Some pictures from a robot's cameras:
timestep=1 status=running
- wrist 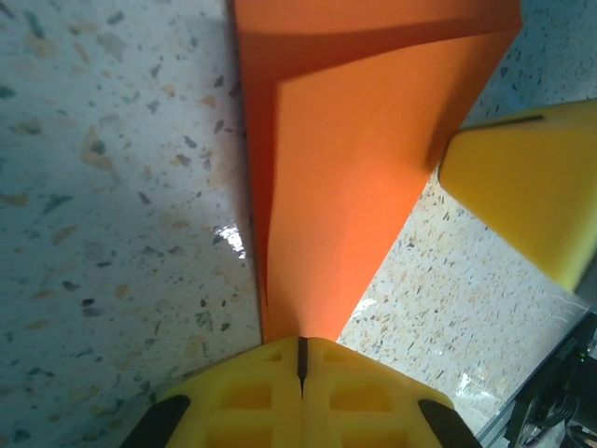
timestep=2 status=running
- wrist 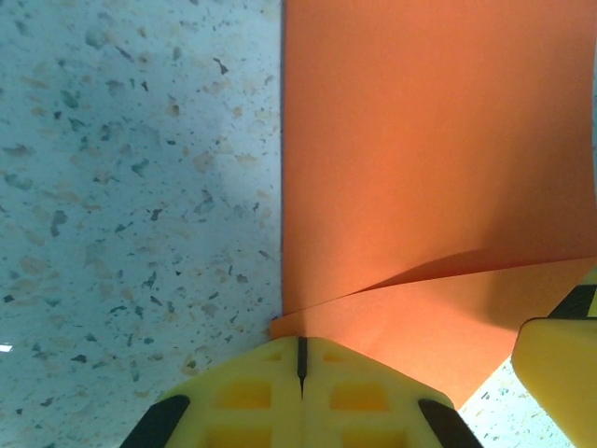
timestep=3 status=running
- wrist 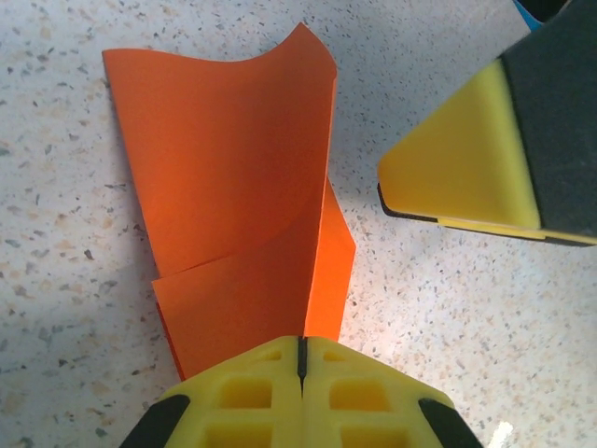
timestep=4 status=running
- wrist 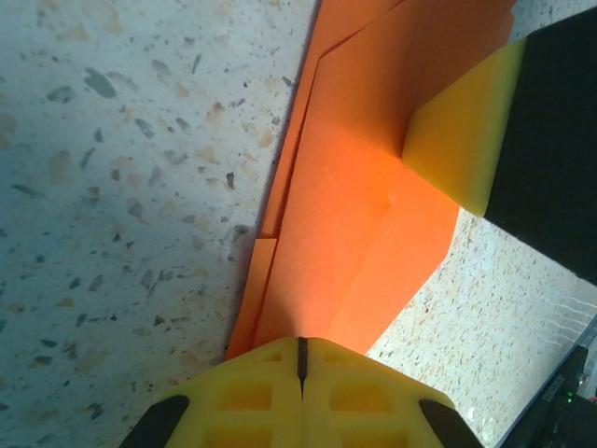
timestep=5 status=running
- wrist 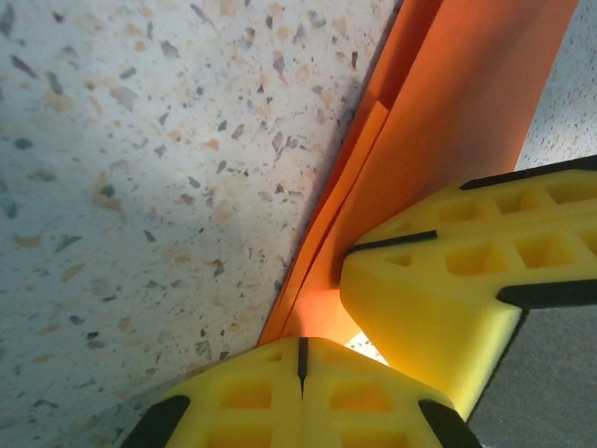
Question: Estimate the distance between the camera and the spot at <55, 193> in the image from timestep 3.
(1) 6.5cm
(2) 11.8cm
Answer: (2) 11.8cm

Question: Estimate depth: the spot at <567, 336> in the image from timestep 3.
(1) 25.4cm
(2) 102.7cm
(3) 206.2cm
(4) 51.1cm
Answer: (1) 25.4cm

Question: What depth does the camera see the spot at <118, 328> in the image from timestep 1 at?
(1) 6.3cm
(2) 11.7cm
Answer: (1) 6.3cm

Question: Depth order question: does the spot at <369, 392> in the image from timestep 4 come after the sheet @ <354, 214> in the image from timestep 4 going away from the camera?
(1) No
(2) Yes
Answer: (1) No

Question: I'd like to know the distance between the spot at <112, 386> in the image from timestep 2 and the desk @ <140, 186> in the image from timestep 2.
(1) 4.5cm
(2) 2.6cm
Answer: (1) 4.5cm

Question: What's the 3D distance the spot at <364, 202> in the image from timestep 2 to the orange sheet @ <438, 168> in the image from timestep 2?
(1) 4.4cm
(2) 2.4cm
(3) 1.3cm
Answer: (2) 2.4cm

